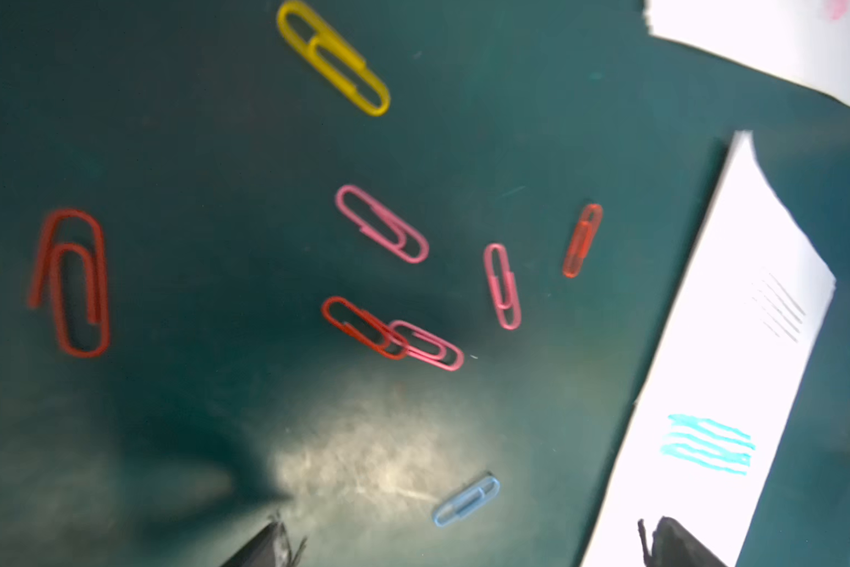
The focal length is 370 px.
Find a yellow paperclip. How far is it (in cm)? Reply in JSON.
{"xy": [333, 56], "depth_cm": 9.3}
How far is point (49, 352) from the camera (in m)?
0.077
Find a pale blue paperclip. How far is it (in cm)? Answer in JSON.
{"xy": [467, 501], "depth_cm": 14.3}
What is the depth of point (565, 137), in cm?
13.4
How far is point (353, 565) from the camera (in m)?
0.123
